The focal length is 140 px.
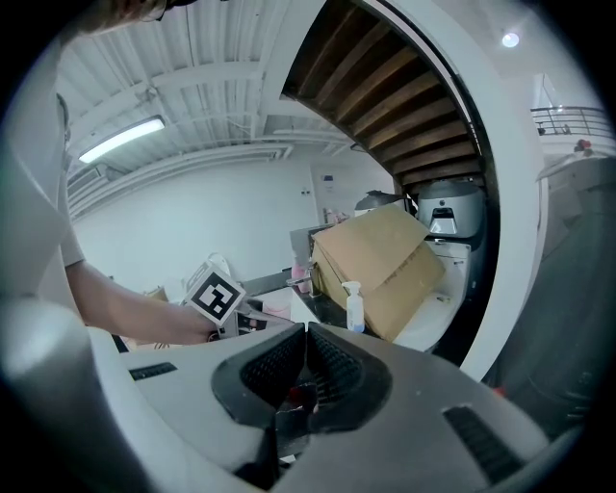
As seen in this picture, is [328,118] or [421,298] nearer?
[421,298]

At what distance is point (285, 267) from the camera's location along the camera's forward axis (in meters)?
2.80

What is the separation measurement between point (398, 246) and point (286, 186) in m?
2.54

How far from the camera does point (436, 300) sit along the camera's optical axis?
557 millimetres

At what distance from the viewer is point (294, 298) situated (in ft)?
2.53

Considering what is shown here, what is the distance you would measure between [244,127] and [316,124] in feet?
3.83

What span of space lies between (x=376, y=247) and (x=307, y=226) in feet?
8.07

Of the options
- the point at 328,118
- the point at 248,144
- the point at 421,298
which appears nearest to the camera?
the point at 421,298

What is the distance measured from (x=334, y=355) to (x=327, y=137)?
2.98 meters

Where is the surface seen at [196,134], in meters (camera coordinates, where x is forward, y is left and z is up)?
(1.512, 1.680, 1.723)

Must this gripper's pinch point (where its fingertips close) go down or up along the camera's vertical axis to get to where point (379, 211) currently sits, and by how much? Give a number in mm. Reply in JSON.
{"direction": "up", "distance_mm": 230}

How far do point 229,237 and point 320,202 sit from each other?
1.89 m

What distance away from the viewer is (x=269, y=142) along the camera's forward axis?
2011 millimetres

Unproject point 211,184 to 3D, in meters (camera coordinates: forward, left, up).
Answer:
(2.089, 1.662, 1.101)

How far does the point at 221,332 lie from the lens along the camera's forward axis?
18.3cm

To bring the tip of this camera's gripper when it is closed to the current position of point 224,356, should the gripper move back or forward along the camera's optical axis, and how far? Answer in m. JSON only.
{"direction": "back", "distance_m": 0.055}

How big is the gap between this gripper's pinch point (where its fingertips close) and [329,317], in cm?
47.3

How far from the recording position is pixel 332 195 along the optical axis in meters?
3.05

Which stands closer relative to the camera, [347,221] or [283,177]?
[347,221]

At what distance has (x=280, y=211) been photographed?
8.652 ft

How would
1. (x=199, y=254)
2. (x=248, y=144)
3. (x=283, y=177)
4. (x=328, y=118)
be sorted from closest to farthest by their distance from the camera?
1. (x=328, y=118)
2. (x=248, y=144)
3. (x=199, y=254)
4. (x=283, y=177)

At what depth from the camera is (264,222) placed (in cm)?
253.8

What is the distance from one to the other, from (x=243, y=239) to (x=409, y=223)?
2429 millimetres

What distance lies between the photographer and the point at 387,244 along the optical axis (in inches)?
19.98

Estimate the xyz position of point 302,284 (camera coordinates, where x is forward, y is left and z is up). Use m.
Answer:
(0.754, 0.031, -0.190)

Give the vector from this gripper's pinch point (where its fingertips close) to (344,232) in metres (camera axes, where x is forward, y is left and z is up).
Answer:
(0.408, -0.136, 0.111)

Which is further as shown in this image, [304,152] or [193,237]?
[304,152]
